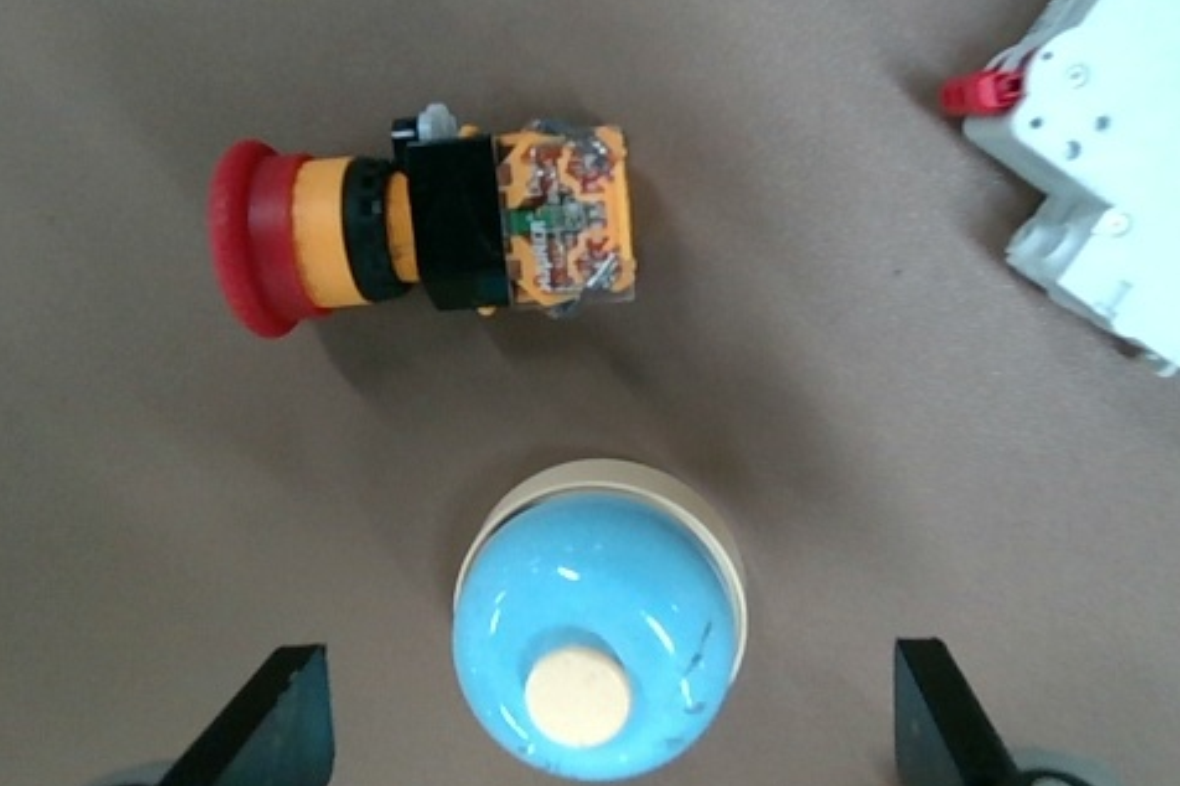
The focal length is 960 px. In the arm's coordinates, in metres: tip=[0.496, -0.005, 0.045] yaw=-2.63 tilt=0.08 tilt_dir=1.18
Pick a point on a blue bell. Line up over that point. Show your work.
Blue bell: at (598, 621)
Spot straight below the gripper: (622, 610)
Gap right in the picture ≈ -0.004 m
Gap up in the picture ≈ -0.001 m
Picture right, in the arm's axes = (cos(yaw), sin(yaw)) = (cos(-2.63), sin(-2.63)) = (-0.872, -0.490)
Picture up, in the arm's axes = (-sin(yaw), cos(yaw)) = (0.490, -0.872)
Move = gap right × picture right + gap up × picture up = -0.004 × (-0.872, -0.490) + (-0.001) × (0.490, -0.872) = (0.003, 0.003) m
Goal = tip + move = (0.496, -0.005) + (0.003, 0.003) = (0.499, -0.002) m
Length of the move = √(0.003² + 0.003²) = 0.004 m
Lined up to begin with (within 0.02 m)? 0.004 < 0.02, so yes
